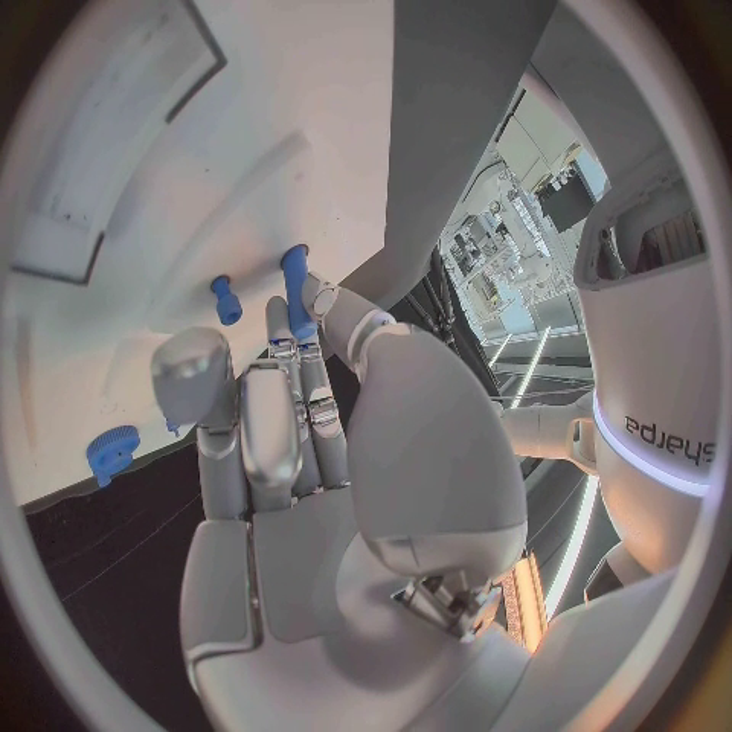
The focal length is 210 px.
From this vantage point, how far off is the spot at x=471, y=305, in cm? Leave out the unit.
326.2
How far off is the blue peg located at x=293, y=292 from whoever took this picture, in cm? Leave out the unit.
11.8
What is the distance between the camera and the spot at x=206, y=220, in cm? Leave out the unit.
6.4
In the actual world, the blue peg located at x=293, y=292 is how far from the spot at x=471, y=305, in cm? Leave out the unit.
383.2
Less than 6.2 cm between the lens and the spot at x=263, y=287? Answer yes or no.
no
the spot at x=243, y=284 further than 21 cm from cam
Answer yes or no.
no
